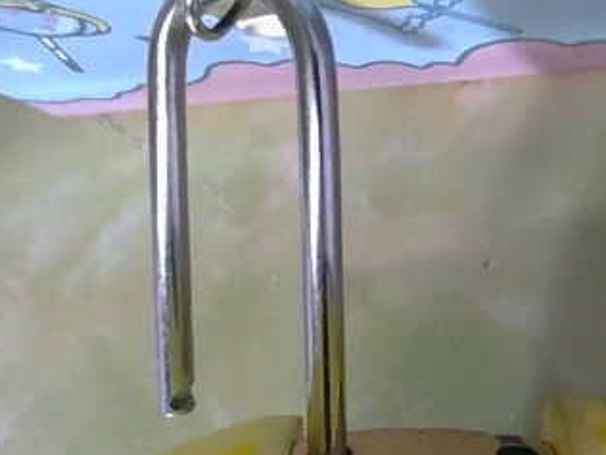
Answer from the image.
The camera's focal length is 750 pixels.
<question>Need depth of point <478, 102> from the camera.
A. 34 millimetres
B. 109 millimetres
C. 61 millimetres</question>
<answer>B. 109 millimetres</answer>
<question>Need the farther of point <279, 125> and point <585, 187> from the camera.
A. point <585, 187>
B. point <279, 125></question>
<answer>B. point <279, 125></answer>
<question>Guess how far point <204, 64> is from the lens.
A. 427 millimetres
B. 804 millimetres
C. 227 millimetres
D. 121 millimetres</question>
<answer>D. 121 millimetres</answer>
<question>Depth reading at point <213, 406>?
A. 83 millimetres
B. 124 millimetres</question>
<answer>B. 124 millimetres</answer>
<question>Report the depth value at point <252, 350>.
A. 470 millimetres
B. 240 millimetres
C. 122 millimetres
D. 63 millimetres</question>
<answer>C. 122 millimetres</answer>
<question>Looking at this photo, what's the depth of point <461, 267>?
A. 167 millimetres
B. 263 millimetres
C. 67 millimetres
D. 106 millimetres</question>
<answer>D. 106 millimetres</answer>
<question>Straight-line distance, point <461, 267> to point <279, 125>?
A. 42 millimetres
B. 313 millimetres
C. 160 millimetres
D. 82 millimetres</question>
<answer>A. 42 millimetres</answer>
